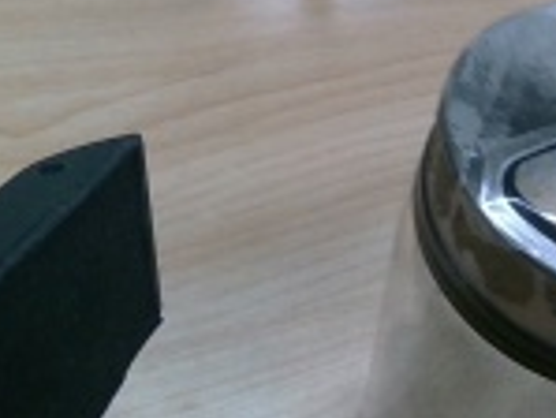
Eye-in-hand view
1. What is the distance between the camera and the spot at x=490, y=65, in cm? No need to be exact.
about 11 cm
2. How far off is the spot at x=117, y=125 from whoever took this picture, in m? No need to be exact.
about 0.24 m
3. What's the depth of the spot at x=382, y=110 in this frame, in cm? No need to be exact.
about 25 cm
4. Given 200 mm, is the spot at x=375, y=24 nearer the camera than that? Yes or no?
no
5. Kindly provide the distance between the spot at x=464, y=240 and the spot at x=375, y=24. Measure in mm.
about 182 mm
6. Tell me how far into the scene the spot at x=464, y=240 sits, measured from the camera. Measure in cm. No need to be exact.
about 10 cm
